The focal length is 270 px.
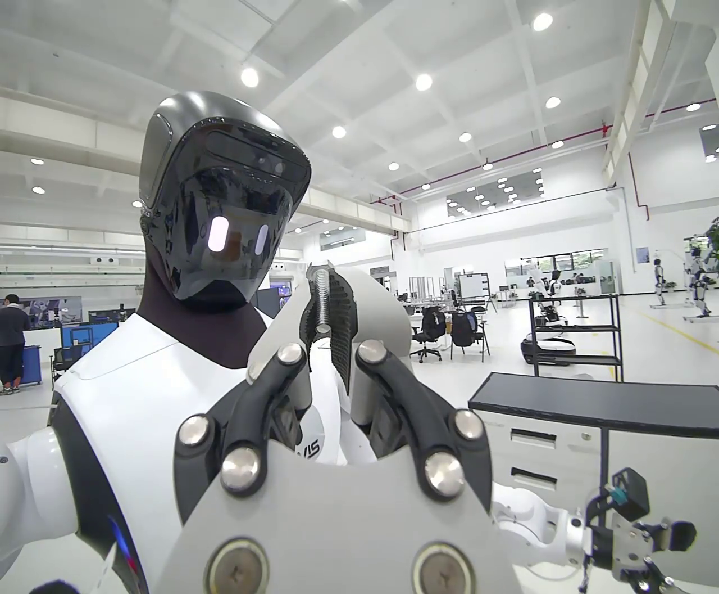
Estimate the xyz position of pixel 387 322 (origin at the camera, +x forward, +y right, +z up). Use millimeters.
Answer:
(101, 14, -14)

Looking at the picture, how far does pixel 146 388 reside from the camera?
0.796ft

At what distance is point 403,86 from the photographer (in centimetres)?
372.6

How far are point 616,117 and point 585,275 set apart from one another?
296.4cm

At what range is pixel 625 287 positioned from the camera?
4908 millimetres

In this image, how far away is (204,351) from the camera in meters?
0.29

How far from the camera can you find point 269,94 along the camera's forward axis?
3.56m

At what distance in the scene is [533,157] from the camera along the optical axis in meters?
5.64

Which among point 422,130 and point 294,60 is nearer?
point 294,60

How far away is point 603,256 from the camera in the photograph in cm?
524.8

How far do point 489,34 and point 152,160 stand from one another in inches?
174.29

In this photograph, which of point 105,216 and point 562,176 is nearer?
point 105,216

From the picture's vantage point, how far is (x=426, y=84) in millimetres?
3689

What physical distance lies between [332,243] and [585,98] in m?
5.44

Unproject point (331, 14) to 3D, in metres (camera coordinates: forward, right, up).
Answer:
(2.696, -0.168, 2.873)

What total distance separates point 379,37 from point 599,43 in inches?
113.71

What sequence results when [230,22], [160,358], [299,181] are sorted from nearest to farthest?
[160,358] < [299,181] < [230,22]
